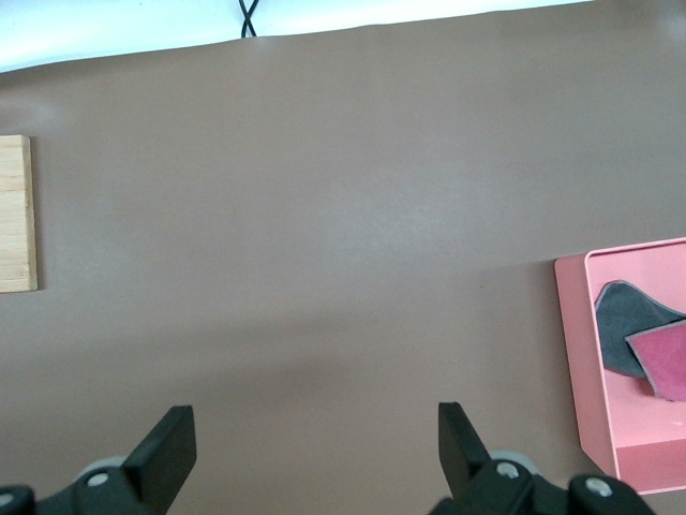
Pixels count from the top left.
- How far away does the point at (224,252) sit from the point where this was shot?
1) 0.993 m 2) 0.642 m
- 2)
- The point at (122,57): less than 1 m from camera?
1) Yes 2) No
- 1)
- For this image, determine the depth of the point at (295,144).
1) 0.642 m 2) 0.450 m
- 1)
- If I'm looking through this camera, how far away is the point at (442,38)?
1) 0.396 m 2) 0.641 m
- 2)
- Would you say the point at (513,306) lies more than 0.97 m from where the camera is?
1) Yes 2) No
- 2)
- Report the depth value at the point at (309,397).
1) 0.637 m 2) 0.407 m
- 1)
